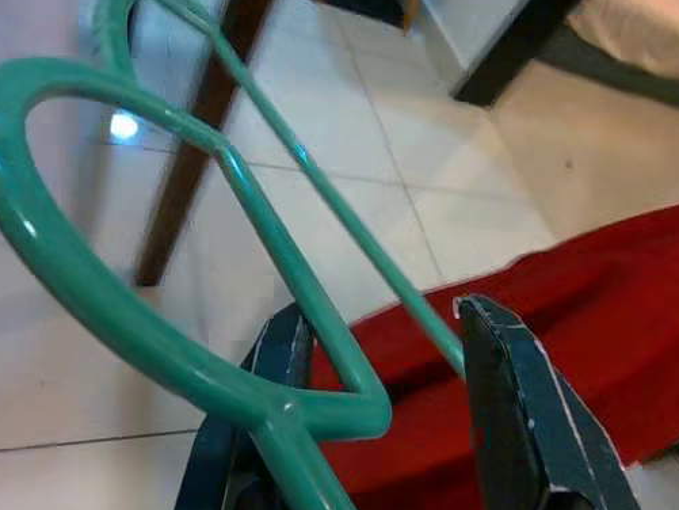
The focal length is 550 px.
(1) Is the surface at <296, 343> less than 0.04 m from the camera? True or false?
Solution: False
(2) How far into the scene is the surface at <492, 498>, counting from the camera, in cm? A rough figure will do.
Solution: ~8 cm
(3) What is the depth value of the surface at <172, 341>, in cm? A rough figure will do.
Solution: ~7 cm
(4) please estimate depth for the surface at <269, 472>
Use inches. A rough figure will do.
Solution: ~3 in
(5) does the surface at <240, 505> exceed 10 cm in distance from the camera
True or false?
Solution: False
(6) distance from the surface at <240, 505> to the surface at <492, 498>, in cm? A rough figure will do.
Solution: ~4 cm
